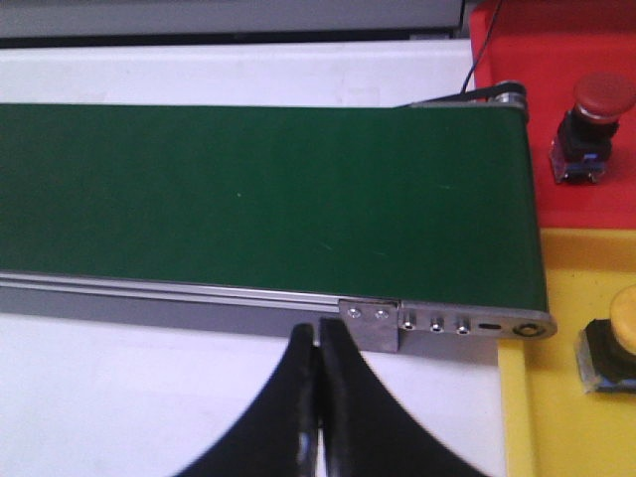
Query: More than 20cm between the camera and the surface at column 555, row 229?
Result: yes
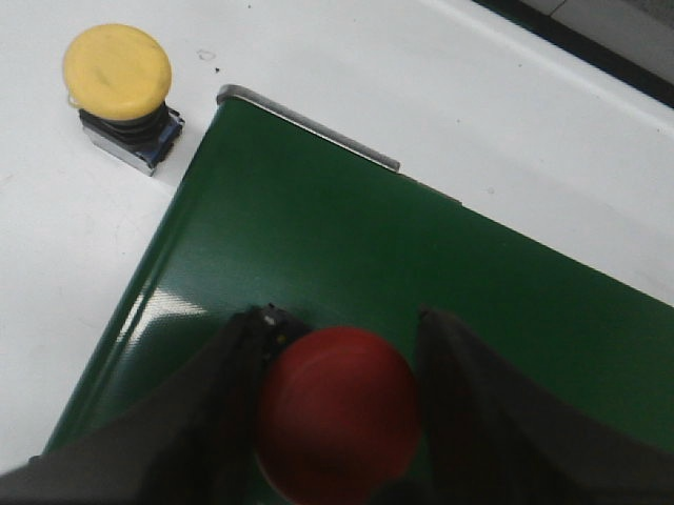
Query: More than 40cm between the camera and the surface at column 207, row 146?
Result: no
